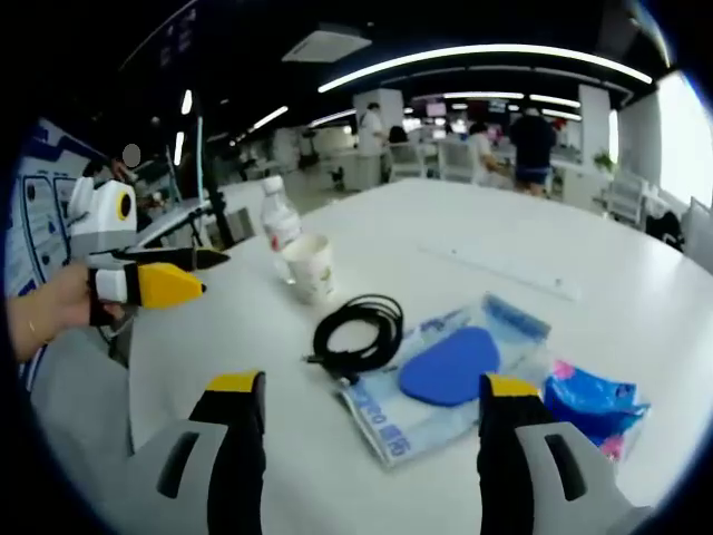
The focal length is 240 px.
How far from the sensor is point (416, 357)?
22.1 cm

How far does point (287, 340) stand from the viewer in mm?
275

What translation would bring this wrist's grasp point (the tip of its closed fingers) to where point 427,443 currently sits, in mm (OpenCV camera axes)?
(33, 75, 13)

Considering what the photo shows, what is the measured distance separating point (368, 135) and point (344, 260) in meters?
3.32

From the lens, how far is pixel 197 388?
20.7cm

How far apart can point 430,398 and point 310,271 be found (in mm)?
204

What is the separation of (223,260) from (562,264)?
529 millimetres

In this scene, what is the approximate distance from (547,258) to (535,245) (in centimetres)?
5.2

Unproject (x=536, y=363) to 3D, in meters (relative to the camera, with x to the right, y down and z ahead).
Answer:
(0.163, 0.090, 0.176)

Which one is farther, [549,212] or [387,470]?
[549,212]

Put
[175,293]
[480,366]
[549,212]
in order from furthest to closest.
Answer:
1. [549,212]
2. [480,366]
3. [175,293]

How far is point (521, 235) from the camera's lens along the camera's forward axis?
0.44m

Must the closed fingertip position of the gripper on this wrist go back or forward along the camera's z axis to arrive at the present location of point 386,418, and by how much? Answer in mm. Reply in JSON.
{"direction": "forward", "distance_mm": 36}

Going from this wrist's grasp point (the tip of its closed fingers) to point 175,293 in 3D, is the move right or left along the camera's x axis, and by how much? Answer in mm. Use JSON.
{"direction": "left", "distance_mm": 125}

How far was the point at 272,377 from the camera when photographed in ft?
0.74

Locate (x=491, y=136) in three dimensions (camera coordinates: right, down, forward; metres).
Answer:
(1.549, -1.704, 2.337)

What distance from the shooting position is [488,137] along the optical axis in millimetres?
2124

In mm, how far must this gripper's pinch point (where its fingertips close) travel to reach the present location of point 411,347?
119

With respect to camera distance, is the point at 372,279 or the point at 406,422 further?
the point at 372,279

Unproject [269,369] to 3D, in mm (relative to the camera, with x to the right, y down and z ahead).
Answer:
(-114, 112, 236)

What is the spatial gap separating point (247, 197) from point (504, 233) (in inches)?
76.81

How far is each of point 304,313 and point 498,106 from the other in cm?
339.6

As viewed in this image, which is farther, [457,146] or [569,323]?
[457,146]

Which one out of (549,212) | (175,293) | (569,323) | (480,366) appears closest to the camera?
(175,293)

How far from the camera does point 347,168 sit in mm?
4135

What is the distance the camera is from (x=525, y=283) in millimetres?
304

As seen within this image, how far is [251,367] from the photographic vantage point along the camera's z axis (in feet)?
0.79
